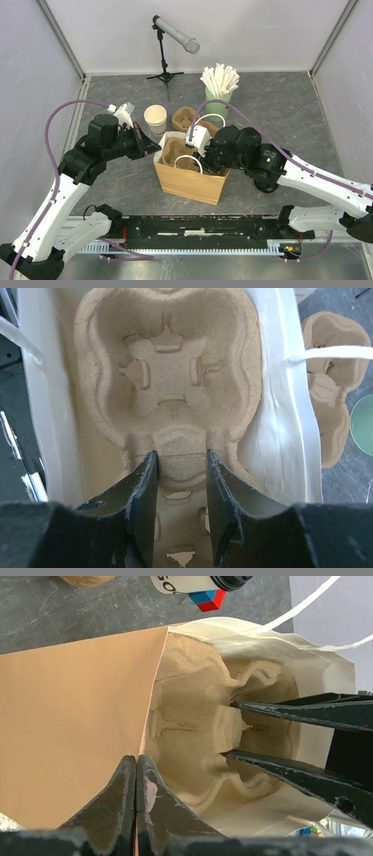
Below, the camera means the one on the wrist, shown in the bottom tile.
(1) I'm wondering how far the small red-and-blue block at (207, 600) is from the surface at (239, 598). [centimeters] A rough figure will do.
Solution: 12 cm.
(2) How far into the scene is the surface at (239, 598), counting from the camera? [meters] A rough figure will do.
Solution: 0.65 m.
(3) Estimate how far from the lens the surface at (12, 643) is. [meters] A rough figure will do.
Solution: 0.35 m.
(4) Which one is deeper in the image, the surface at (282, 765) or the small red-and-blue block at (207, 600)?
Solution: The small red-and-blue block at (207, 600).
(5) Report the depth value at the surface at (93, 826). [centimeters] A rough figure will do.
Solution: 7 cm.
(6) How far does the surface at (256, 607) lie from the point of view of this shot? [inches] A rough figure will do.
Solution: 27 in.
